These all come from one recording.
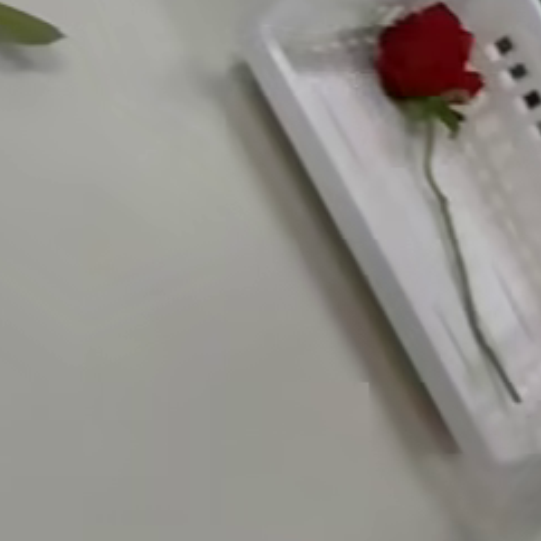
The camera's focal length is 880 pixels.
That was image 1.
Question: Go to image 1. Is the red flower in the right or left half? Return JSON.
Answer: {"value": "right"}

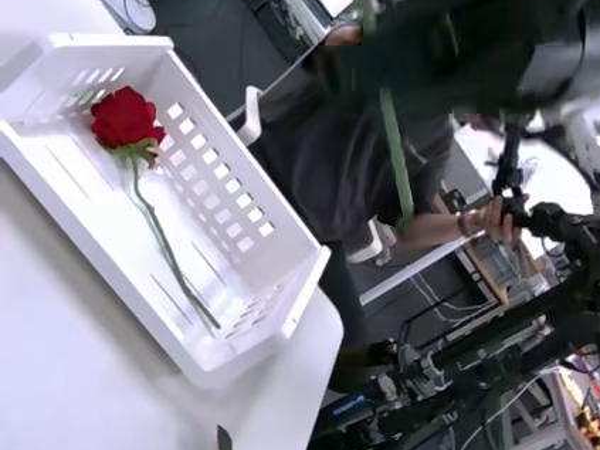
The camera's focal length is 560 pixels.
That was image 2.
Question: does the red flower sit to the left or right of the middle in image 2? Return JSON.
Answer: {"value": "left"}

